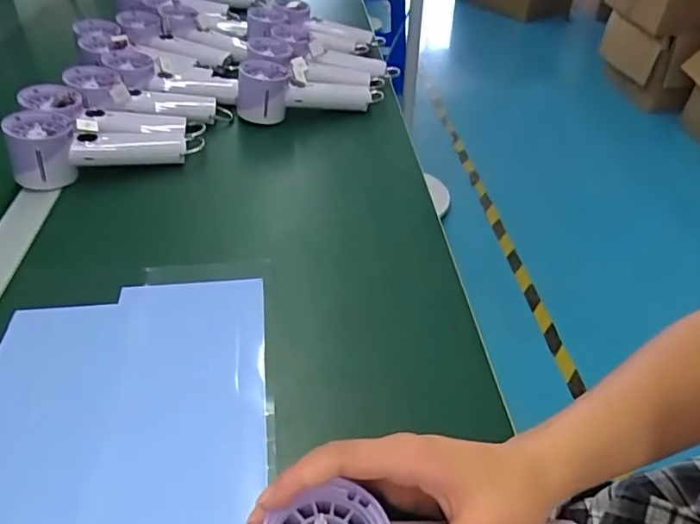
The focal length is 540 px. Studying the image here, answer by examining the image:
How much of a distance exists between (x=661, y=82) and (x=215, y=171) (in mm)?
2353

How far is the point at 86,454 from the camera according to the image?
1.398 ft

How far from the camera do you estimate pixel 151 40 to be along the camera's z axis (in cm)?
77.9

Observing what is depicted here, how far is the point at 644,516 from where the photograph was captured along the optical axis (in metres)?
0.399

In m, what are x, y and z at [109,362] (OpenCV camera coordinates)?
(-0.196, 0.082, 0.437)

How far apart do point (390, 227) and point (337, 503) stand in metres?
0.496

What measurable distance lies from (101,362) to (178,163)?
0.835 feet

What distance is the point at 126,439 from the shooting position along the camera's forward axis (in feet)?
1.415

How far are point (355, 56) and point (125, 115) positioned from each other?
14.38 inches

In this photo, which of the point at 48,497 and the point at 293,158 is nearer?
the point at 48,497

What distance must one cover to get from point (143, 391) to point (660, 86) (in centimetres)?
257.5

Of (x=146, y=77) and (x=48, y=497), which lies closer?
(x=48, y=497)

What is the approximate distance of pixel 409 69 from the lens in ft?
5.521

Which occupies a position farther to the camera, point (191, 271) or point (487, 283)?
point (487, 283)

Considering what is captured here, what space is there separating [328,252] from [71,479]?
1.276 ft

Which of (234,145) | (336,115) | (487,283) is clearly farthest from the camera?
(487,283)

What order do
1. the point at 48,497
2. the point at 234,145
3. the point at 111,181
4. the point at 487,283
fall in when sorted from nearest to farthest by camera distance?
the point at 48,497
the point at 111,181
the point at 234,145
the point at 487,283

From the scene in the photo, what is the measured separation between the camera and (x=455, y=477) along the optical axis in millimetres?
266

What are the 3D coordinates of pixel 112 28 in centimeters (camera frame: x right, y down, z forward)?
(-34.4, -33.9, 77.7)

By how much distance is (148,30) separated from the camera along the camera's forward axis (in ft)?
2.553

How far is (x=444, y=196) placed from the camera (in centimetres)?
175.3

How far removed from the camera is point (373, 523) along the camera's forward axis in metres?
0.269

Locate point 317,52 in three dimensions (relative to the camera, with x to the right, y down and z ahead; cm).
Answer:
(-4.7, -30.4, 77.6)
